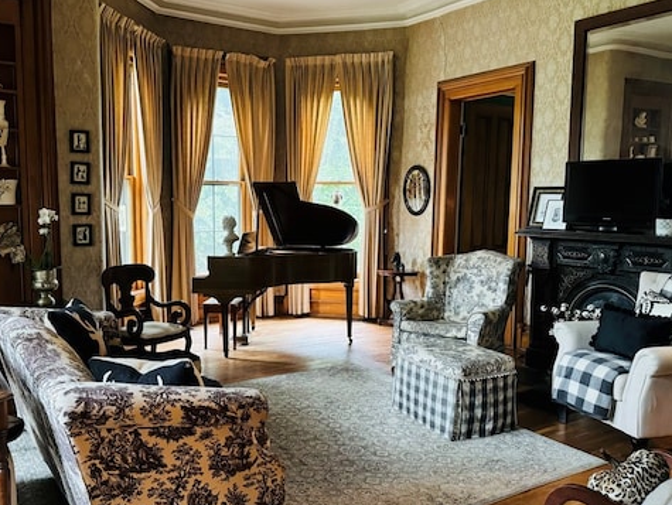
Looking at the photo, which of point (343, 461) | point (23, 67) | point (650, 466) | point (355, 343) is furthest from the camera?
point (355, 343)

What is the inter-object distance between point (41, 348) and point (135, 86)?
400 cm

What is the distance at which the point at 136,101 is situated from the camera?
5.82 metres

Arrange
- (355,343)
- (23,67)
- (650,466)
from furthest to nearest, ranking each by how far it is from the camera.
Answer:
1. (355,343)
2. (23,67)
3. (650,466)

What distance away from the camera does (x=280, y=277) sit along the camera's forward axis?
5.31 metres

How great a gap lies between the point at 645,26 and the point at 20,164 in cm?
474

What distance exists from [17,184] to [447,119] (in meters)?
4.27

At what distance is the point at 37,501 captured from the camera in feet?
8.98

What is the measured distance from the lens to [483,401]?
3708 mm

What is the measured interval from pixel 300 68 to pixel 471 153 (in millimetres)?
2166

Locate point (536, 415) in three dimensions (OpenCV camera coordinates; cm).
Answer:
(136, 110, 419)

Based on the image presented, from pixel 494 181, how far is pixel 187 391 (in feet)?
18.2

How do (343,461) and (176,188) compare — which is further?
(176,188)

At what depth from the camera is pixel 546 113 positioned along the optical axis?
551 centimetres

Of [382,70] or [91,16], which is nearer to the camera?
[91,16]

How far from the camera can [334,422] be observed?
3.86 m

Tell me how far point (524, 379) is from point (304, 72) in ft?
13.6

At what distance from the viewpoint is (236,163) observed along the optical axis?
6.94 meters

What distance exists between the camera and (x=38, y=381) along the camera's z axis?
2.11 metres

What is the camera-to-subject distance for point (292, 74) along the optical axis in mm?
7033

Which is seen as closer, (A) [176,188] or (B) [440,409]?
(B) [440,409]

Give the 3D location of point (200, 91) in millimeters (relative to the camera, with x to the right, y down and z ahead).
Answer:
(-1449, -1715, 6426)

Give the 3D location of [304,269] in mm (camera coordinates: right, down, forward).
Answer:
(-284, 154, 5464)
